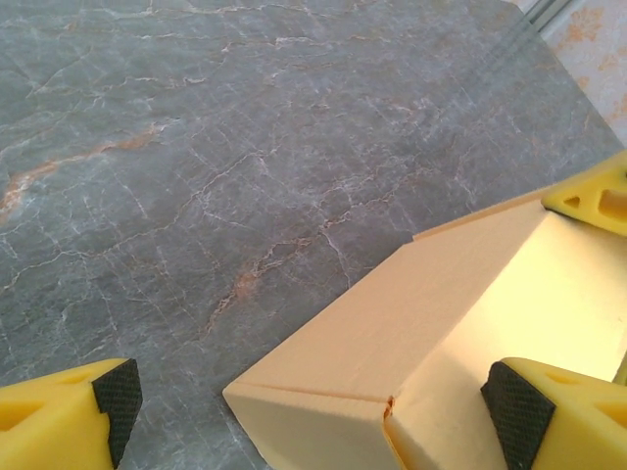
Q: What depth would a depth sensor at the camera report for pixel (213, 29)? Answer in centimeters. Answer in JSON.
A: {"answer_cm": 28.0}
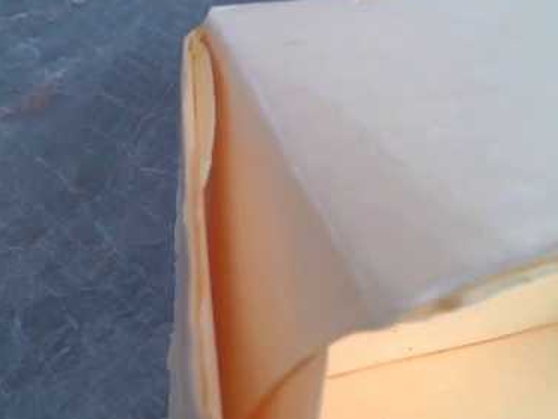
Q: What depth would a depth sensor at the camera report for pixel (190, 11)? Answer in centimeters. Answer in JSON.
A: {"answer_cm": 29.9}
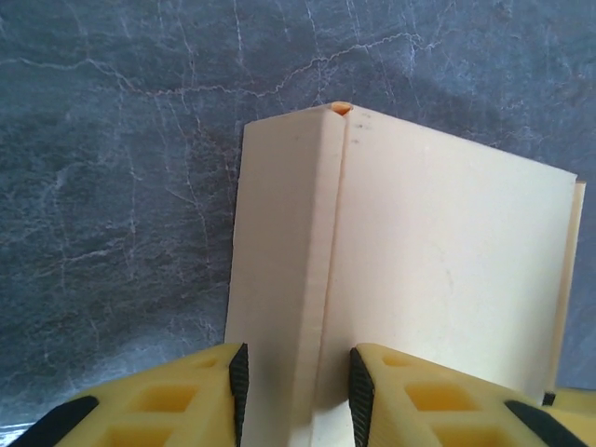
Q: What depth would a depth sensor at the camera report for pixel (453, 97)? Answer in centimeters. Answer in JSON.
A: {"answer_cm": 16.9}
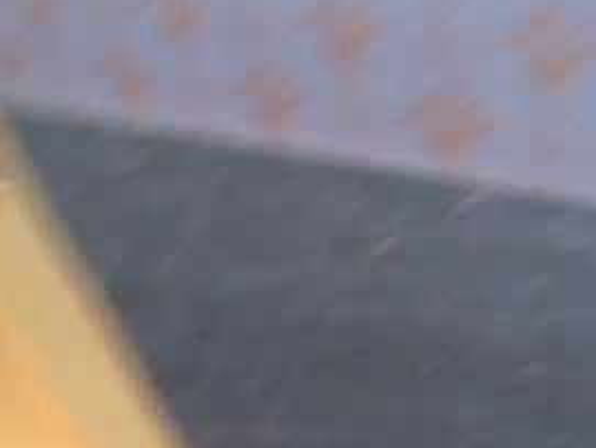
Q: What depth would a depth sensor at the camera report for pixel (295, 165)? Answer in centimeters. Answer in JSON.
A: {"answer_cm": 65.2}
